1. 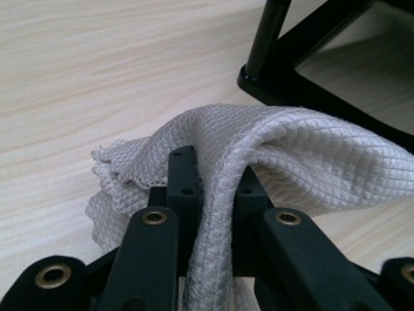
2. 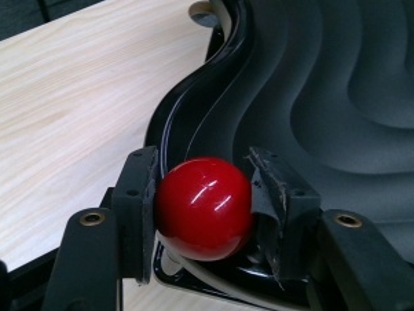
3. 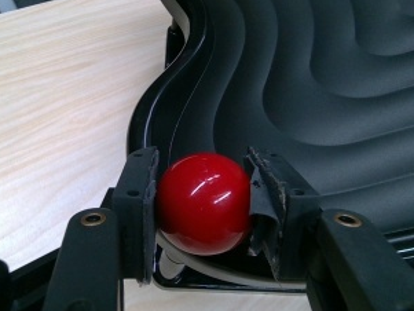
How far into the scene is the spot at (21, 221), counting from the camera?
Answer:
208 mm
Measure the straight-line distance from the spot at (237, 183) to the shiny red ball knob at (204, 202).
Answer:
12 mm
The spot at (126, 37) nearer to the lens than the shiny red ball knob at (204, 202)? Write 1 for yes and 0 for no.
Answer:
0
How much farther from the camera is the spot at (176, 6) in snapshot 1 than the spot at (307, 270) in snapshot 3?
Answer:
240 mm
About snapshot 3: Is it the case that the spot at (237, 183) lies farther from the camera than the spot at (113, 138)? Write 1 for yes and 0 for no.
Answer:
0
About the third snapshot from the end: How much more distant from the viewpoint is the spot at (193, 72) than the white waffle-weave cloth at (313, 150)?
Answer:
174 mm
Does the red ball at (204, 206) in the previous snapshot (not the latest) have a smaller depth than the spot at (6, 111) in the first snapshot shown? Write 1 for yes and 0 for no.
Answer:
1
